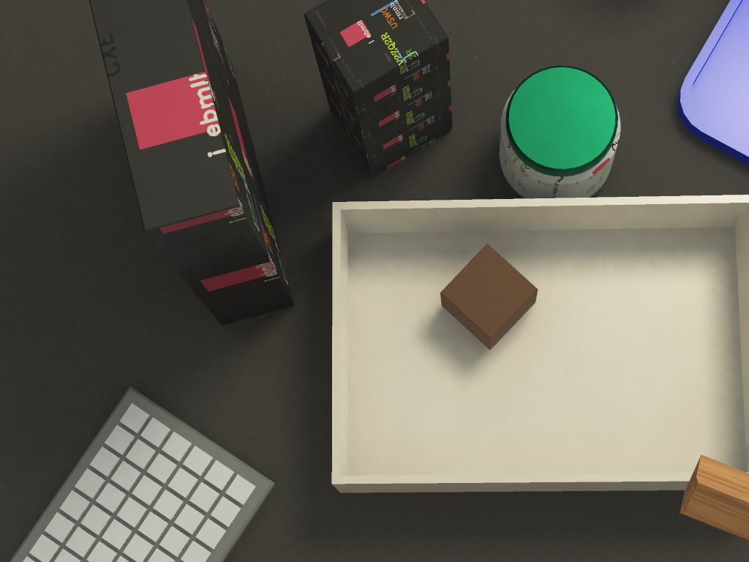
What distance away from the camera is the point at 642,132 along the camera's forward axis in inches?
49.49

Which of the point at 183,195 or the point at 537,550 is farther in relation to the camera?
the point at 537,550

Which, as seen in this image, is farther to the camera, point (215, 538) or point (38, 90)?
point (38, 90)

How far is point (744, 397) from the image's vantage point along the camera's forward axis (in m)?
1.21

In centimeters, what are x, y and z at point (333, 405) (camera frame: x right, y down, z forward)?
(-2.8, 8.6, 115.2)

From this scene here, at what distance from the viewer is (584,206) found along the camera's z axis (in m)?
1.18

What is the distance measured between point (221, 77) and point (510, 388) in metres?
0.31

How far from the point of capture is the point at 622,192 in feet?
4.10

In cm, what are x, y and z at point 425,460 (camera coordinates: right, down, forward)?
(3.7, 13.1, 121.3)

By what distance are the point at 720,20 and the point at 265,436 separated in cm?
46.3

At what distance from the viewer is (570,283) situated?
4.046 ft

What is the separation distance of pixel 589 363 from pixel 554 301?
53mm

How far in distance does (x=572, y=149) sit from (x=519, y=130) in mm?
39

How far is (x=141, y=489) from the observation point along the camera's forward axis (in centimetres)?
120.6

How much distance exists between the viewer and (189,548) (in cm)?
119.5

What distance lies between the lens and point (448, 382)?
1.22 metres

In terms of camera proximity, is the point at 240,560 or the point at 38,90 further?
the point at 38,90
